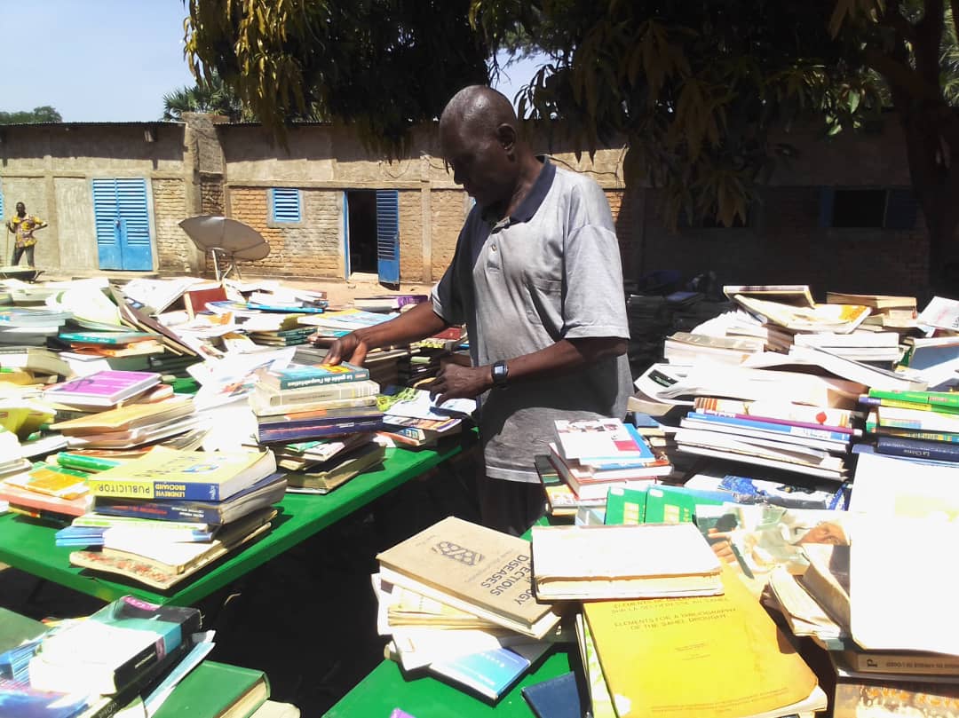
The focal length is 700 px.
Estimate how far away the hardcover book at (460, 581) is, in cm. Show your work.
Edges: (377, 554), (556, 625)
True size ≈ 37.9 cm
Size in pixels = √((556 − 377)² + (625 − 554)²) = 193 px
Distance from the camera = focal length × true size ÷ size in pixels = 700 × 37.9 ÷ 193 = 137.5 cm
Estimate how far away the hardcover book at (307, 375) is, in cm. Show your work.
Edges: (258, 380), (366, 369)
True size ≈ 32.6 cm
Size in pixels = √((366 − 258)² + (380 − 369)²) = 109 px
Distance from the camera = focal length × true size ÷ size in pixels = 700 × 32.6 ÷ 109 = 209.4 cm
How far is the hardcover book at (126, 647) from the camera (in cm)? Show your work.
Edges: (32, 686), (198, 610)
True size ≈ 33.0 cm
Size in pixels = √((198 − 32)² + (686 − 610)²) = 183 px
Distance from the camera = focal length × true size ÷ size in pixels = 700 × 33.0 ÷ 183 = 126.2 cm
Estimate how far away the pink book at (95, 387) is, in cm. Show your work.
Edges: (46, 390), (148, 390)
True size ≈ 32.9 cm
Size in pixels = 148 − 46 = 102 px
Distance from the camera = focal length × true size ÷ size in pixels = 700 × 32.9 ÷ 102 = 225.8 cm
